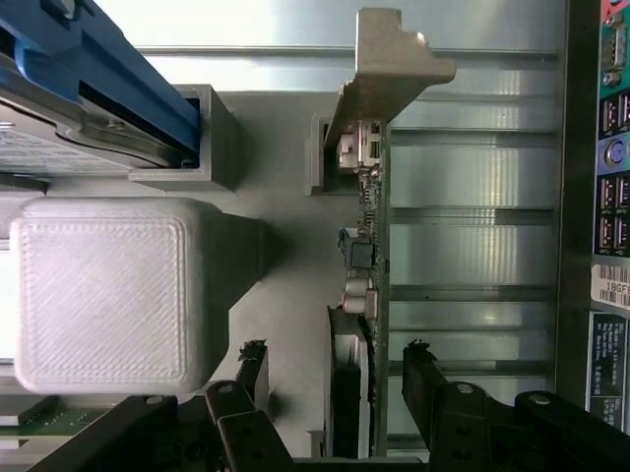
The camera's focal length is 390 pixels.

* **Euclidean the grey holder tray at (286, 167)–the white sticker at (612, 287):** 15.7 cm
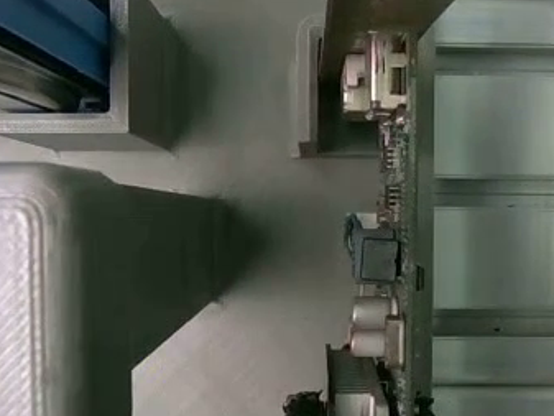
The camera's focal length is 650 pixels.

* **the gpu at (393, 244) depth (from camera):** 12.6 cm
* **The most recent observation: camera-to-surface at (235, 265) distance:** 19.3 cm
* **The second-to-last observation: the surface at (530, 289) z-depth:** 19.6 cm
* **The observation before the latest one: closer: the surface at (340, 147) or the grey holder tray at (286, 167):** the surface at (340, 147)
